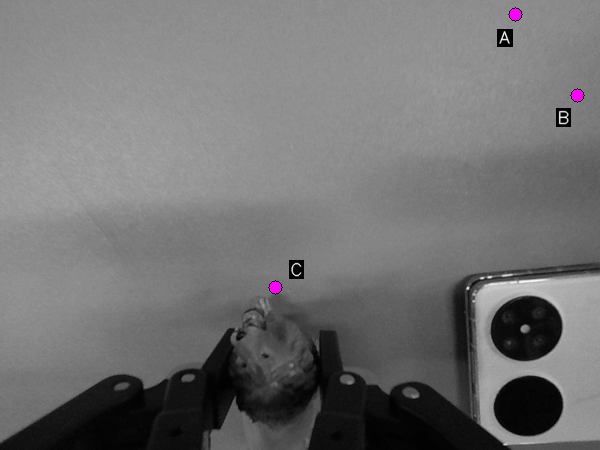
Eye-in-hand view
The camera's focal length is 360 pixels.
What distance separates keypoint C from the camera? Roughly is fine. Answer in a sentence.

As far as I can tell, keypoint C is 19cm from the camera.

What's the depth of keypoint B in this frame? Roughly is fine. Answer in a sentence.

The distance from the camera to keypoint B comes out to 16cm.

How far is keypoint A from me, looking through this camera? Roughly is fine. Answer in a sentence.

The depth at keypoint A is 16cm.

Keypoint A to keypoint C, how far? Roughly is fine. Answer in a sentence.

Keypoint A and keypoint C sit about 17cm from each other.

